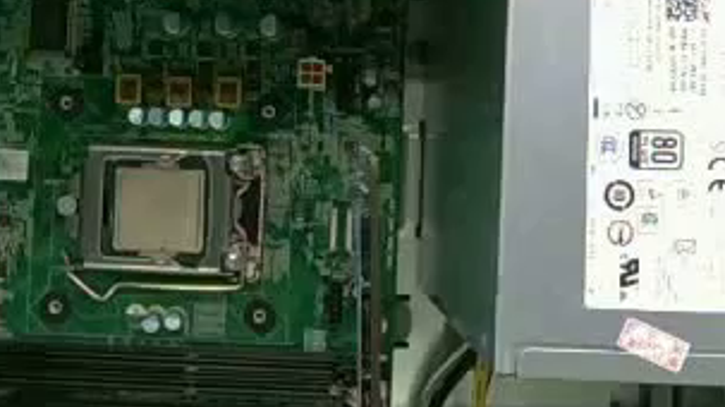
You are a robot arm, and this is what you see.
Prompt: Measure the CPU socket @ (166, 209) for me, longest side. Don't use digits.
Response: Six centimetres

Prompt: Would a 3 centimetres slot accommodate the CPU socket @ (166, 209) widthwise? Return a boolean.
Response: False

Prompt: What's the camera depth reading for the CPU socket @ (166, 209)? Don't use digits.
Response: Thirty-four centimetres

